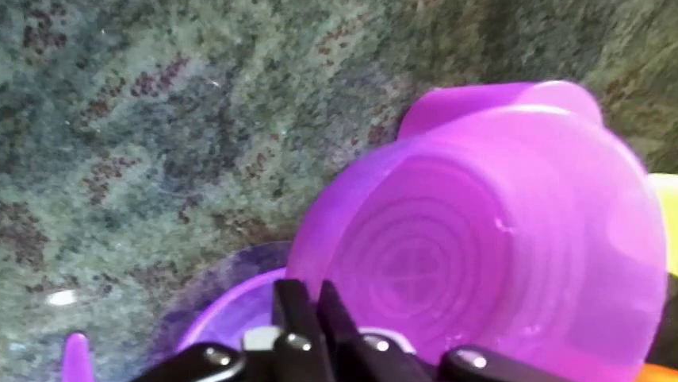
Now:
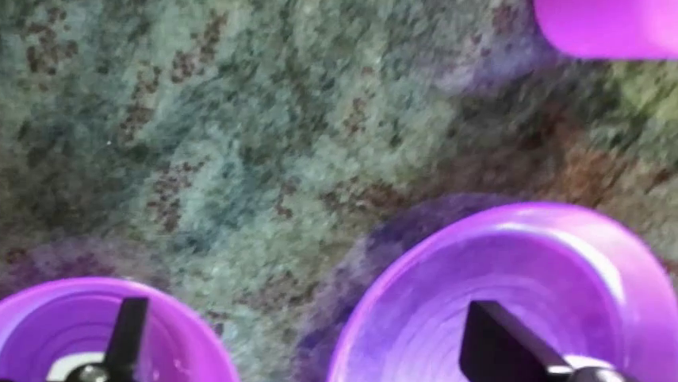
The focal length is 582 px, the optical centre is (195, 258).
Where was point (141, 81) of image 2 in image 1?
[107, 85]
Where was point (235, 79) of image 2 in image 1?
[178, 109]
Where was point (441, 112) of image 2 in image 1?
[315, 184]
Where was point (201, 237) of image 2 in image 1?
[115, 216]
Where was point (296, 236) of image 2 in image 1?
[186, 238]
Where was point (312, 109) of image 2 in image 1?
[227, 150]
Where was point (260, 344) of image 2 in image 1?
[135, 309]
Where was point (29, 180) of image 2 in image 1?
out of view
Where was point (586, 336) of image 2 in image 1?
hidden
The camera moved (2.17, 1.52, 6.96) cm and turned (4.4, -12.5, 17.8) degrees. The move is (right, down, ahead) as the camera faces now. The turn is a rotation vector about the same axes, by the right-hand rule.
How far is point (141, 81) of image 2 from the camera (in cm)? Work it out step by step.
Match in image 1: (107, 85)
Lens distortion: small
With the camera's turn undone = (107, 85) rotated by (-4.4, 12.5, -17.8) degrees = (193, 149)
Shift in y = 149 - 81 = 68 px
Pixels from centre = 149 - 258 = -109 px
Depth = (focal length × move down - pixels from centre × move ahead) / shift = (582 × 1.52 - (-109) × 6.96) / 68 = (884.64 - (-758.64)) / 68 = 1643.28 / 68 = 24.2 cm
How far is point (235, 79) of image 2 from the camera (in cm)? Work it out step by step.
Match in image 1: (178, 109)
Lens distortion: small
With the camera's turn undone = (178, 109) rotated by (-4.4, 12.5, -17.8) degrees = (265, 147)
Shift in y = 147 - 79 = 68 px
Pixels from centre = 147 - 258 = -111 px
Depth = (focal length × move down - pixels from centre × move ahead) / shift = (582 × 1.52 - (-111) × 6.96) / 68 = (884.64 - (-772.56)) / 68 = 1657.2 / 68 = 24.4 cm
